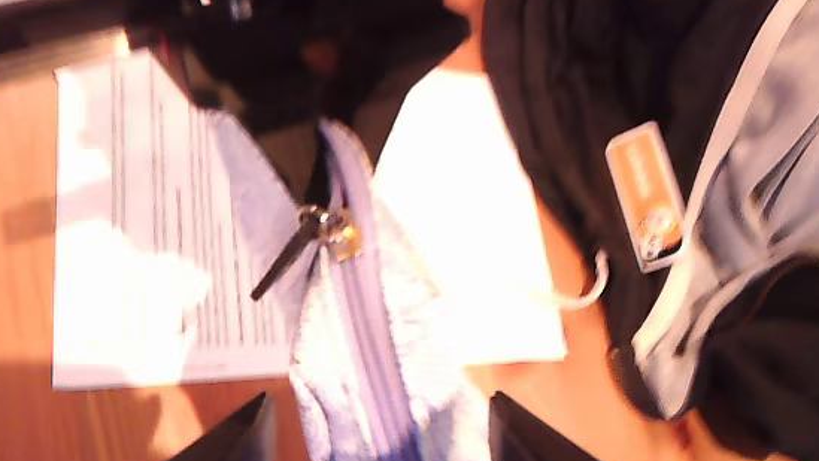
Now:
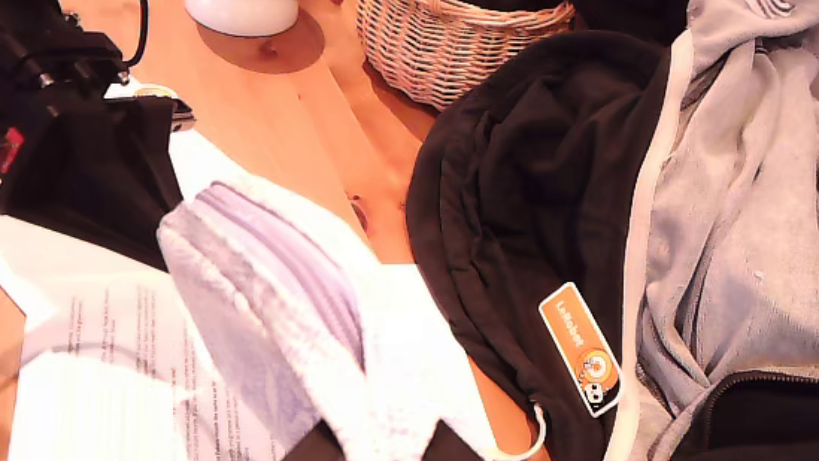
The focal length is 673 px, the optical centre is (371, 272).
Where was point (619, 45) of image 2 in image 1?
out of view
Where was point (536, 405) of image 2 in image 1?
[599, 253]
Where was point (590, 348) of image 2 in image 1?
[656, 201]
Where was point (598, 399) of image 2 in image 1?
[654, 254]
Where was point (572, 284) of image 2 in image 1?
[653, 126]
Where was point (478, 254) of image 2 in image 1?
[557, 78]
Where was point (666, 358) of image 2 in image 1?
[732, 223]
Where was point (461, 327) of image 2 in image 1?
[529, 160]
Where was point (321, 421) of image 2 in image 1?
moved
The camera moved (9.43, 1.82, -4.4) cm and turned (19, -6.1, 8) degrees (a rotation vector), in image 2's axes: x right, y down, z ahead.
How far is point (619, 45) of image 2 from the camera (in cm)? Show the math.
In image 1: out of view, so can't triangulate
Depth by eye ≈ 54.4 cm
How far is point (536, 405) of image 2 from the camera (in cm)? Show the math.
In image 1: (599, 253)
Lens distortion: small
With the camera's turn undone = (599, 253) rotated by (-19, 6.1, -8) degrees = (705, 446)
Parallax in x = 705 − 536 = 169 px
Pixels from centre = 705 − 371 = 334 px
Depth = (focal length × move right − pixels from centre × move ahead) ÷ parallax = (673 × 9.43 − 334 × (-4.4)) ÷ 169 = (6346.39 − (-1469.6)) ÷ 169 = 7815.99 ÷ 169 = 46.2 cm
